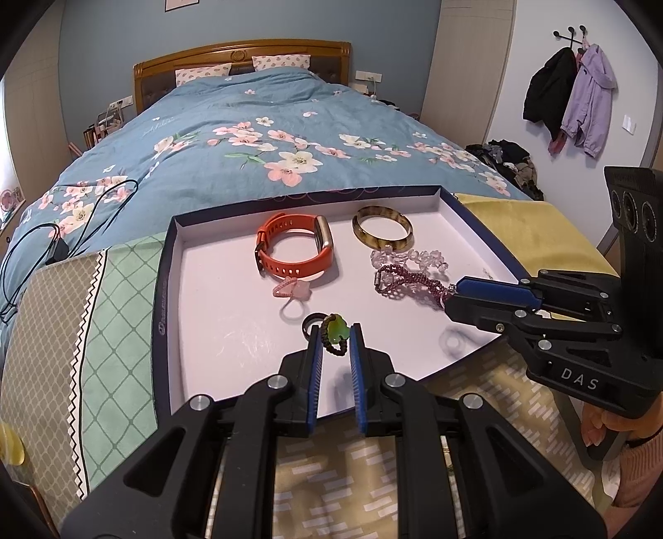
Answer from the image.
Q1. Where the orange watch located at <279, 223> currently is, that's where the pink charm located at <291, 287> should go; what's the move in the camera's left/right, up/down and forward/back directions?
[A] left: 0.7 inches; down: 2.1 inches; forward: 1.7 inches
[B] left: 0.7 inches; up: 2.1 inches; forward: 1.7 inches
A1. [B] left: 0.7 inches; up: 2.1 inches; forward: 1.7 inches

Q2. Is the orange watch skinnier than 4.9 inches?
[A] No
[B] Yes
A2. [B] Yes

